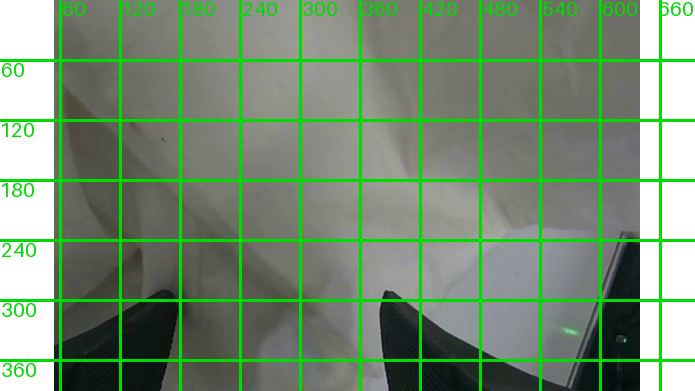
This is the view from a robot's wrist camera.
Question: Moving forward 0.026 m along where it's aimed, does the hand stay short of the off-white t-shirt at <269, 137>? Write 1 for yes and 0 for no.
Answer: 1

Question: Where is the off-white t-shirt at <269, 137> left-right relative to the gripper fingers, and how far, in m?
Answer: 0.003 to the left

